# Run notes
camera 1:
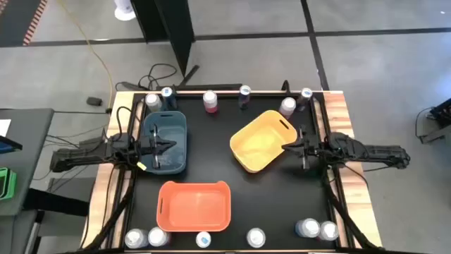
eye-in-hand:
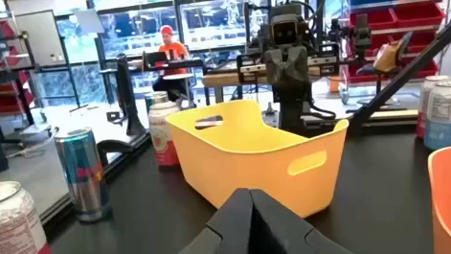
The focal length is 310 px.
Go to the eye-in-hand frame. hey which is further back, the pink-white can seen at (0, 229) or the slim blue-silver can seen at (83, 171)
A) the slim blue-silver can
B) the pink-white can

A

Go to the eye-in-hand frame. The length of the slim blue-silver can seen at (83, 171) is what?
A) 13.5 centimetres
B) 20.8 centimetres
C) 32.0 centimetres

A

